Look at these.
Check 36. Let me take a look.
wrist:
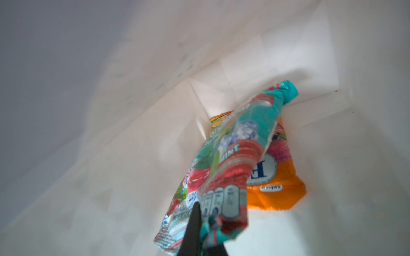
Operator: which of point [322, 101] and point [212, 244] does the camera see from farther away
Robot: Point [322, 101].
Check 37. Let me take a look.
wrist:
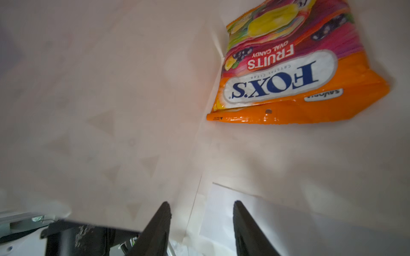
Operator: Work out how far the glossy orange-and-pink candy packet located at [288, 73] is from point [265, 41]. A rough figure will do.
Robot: 5 cm.
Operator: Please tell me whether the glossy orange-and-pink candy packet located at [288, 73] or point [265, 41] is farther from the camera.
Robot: Point [265, 41].
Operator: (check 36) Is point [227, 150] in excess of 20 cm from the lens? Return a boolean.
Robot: False
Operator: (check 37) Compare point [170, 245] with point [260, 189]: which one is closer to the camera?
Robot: Point [260, 189].
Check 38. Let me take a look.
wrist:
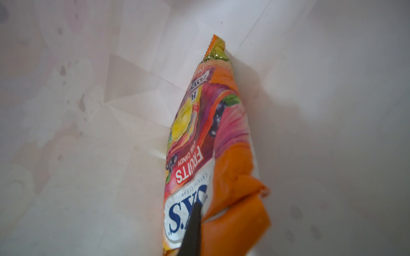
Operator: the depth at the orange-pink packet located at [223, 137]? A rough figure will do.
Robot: 9 cm.
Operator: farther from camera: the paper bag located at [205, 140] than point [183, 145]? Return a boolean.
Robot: False
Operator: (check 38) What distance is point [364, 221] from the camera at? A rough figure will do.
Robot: 8 cm.
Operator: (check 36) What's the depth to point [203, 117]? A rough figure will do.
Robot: 25 cm.
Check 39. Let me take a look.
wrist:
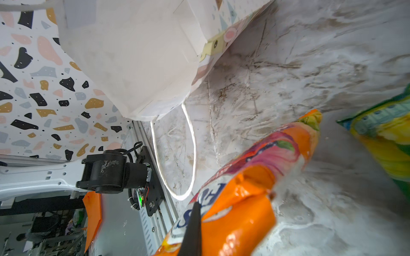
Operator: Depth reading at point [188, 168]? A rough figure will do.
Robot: 31 cm.
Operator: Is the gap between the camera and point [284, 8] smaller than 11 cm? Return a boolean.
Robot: False
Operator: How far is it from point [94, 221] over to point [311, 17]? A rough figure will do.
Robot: 93 cm.
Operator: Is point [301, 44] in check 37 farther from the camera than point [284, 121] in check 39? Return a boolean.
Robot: False
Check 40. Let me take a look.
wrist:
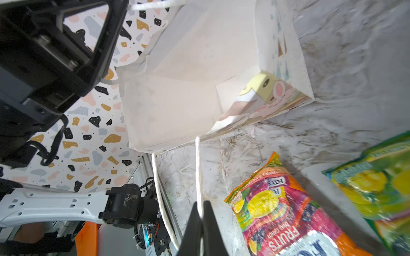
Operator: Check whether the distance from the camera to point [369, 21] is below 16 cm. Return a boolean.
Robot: False
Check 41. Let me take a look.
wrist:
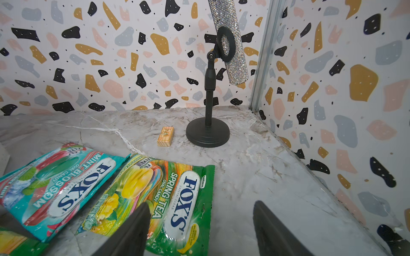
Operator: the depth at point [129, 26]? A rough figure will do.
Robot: 40 cm.
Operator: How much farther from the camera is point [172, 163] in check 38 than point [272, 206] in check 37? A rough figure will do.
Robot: 2 cm.
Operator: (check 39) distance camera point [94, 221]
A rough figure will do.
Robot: 63 cm.
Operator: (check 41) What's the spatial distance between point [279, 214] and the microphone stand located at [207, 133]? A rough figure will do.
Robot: 20 cm.
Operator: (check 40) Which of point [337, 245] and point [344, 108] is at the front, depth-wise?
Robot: Point [337, 245].
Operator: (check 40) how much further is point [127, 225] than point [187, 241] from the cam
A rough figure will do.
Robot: 29 cm.
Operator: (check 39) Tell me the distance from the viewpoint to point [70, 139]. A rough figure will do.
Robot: 56 cm.
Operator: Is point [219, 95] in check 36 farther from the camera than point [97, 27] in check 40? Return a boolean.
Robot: False
